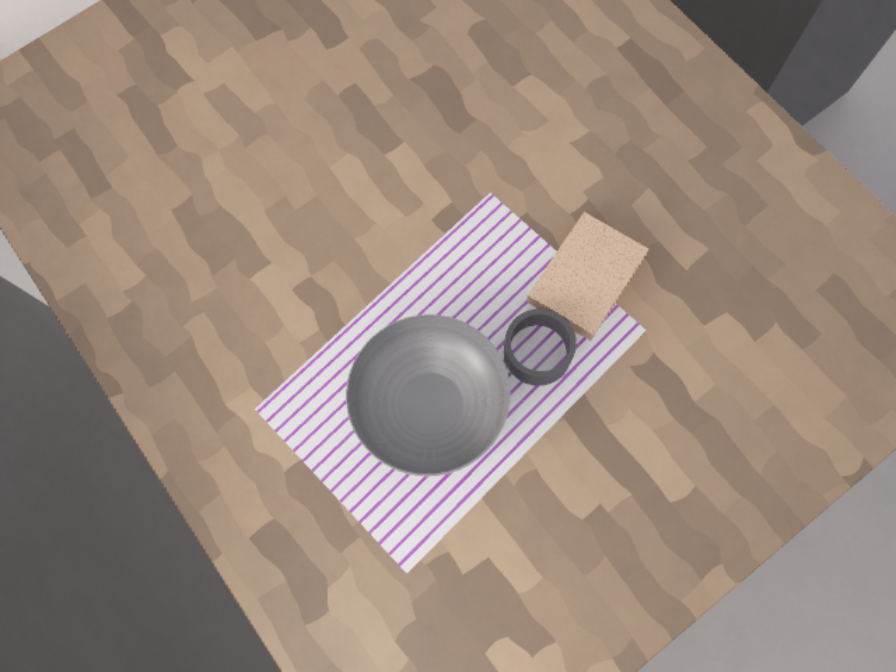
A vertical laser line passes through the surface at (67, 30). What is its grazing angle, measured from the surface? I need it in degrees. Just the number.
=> 89
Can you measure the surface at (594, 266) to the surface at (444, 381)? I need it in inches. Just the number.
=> 9.9
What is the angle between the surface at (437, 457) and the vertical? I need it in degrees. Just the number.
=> 56
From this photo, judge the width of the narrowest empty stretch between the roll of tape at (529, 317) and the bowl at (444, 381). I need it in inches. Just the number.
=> 0.5
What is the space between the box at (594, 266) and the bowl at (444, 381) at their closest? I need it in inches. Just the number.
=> 3.7
